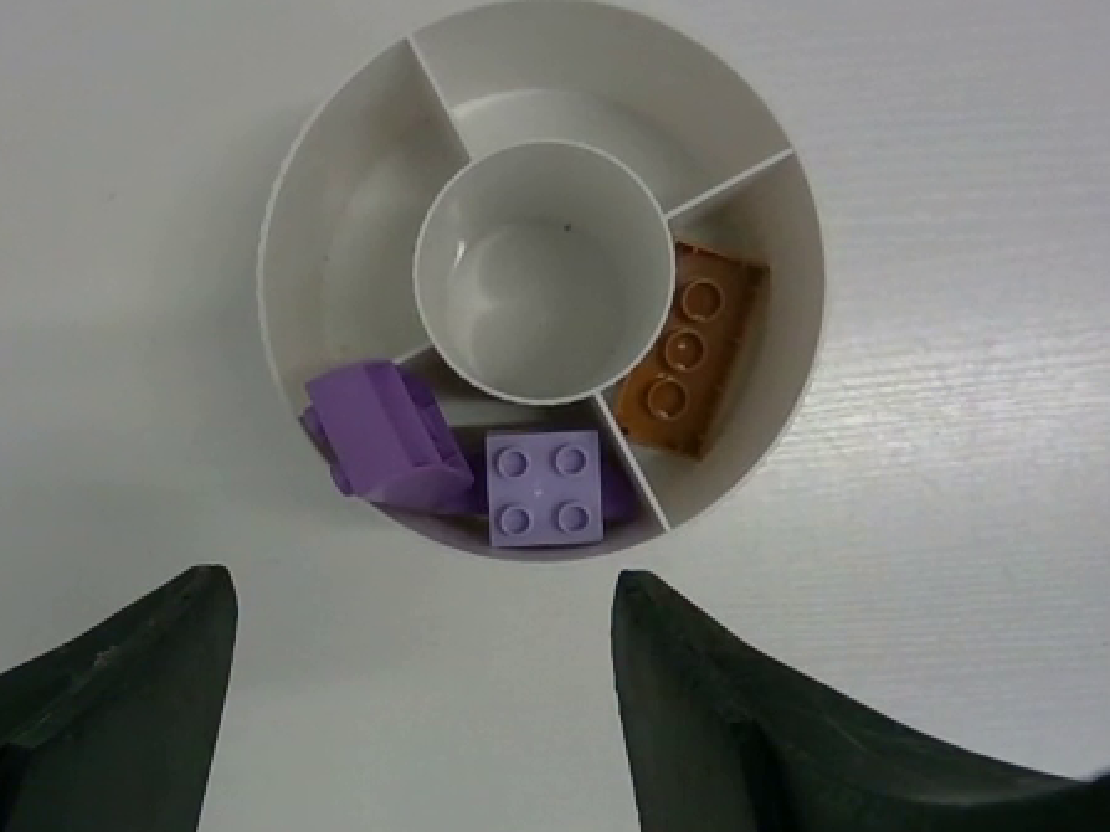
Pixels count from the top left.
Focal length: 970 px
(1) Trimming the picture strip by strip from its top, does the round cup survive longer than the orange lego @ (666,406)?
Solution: no
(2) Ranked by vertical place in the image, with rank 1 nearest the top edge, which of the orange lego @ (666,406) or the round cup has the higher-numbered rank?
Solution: the orange lego
